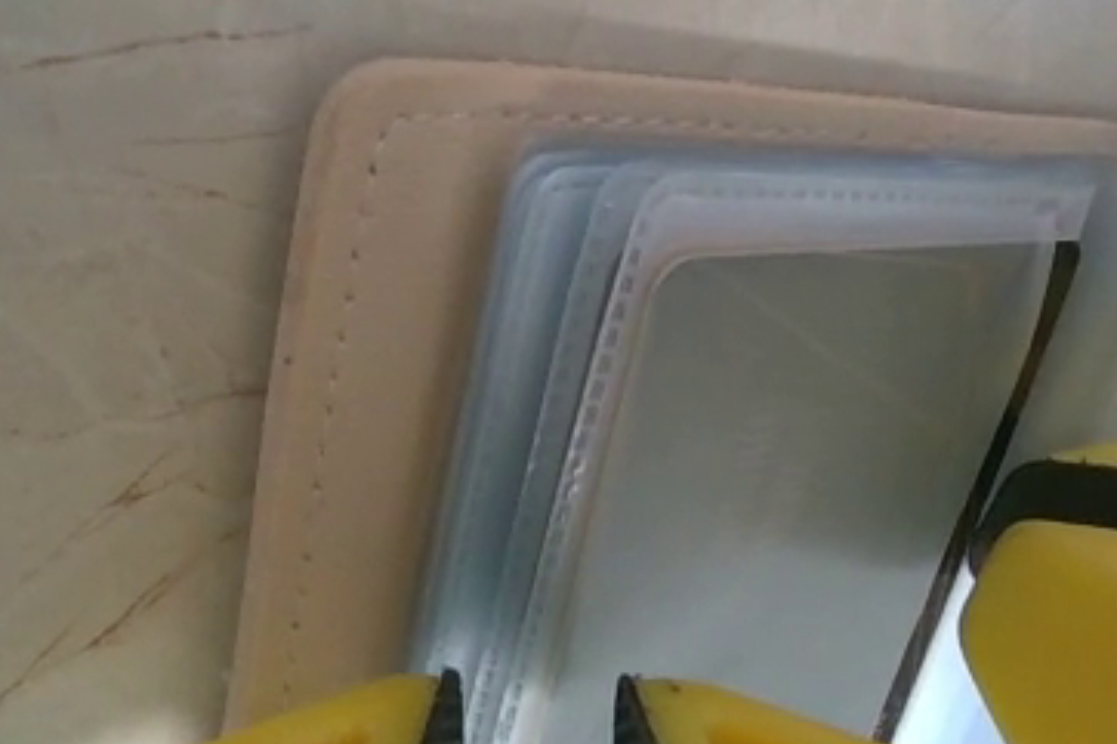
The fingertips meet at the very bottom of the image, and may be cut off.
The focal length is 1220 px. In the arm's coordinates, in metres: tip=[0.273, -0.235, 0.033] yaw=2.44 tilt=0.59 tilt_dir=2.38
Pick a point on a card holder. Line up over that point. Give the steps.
Card holder: pixel (328, 399)
Where the gripper would land: (455, 640)
Error right in the image ≈ -0.008 m
Error up in the image ≈ 0.026 m
Image right, in the arm's axes = (cos(yaw), sin(yaw)) = (cos(2.44), sin(2.44)) = (-0.764, 0.645)
Image up, in the arm's axes = (-sin(yaw), cos(yaw)) = (-0.645, -0.764)
Move = error right × image right + error up × image up = -0.008 × (-0.764, 0.645) + 0.026 × (-0.645, -0.764) = (-0.011, -0.025) m
Target = tip + move = (0.273, -0.235) + (-0.011, -0.025) = (0.262, -0.260) m
Length of the move = √((-0.011)² + (-0.025)²) = 0.027 m
Lined up before moving (within 0.02 m)? 0.027 ≥ 0.02, so no
